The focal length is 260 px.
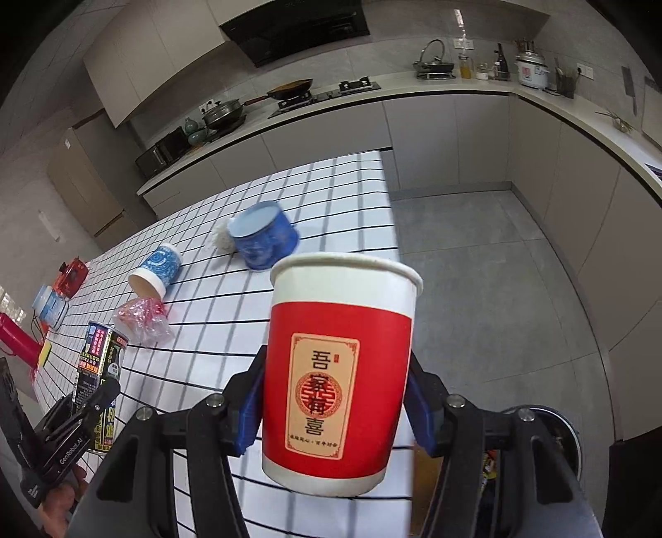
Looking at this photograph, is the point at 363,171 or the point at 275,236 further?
the point at 363,171

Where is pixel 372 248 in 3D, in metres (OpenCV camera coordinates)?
(0.043, -0.040, 0.271)

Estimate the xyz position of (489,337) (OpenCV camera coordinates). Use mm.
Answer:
(698, 233, 969)

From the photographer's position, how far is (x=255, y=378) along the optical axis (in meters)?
0.09

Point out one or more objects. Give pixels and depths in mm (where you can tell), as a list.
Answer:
- dark blue bowl [265,238]: 273 mm
- wrapper [143,319]: 255 mm
- black can [97,373]
- red paper cup [337,373]: 75 mm
- blue cup [155,271]: 305 mm
- white wad [221,240]: 316 mm

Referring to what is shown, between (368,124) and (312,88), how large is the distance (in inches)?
28.32

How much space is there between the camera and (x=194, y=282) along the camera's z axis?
0.33 m

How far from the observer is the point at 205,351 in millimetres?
247

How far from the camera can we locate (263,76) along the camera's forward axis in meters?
1.43

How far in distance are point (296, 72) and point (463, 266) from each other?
1.81 meters

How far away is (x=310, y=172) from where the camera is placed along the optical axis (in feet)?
1.43

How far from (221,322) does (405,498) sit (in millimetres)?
249

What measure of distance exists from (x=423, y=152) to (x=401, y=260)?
729 mm

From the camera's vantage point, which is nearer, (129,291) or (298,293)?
(298,293)

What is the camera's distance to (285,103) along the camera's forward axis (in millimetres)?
1404

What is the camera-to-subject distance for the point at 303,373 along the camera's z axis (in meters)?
0.08

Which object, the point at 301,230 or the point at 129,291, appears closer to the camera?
the point at 301,230

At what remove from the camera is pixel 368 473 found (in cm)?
7.3
